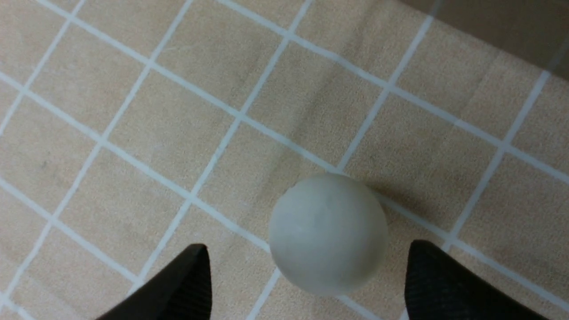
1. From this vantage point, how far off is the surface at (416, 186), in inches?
6.0 inches
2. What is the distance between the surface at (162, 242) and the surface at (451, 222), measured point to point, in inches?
4.5 inches
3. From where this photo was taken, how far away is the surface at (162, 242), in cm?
16.6 centimetres
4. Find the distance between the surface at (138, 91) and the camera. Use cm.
17.7 centimetres
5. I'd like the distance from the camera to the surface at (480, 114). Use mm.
153 millimetres
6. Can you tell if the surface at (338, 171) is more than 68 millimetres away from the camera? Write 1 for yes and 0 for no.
1
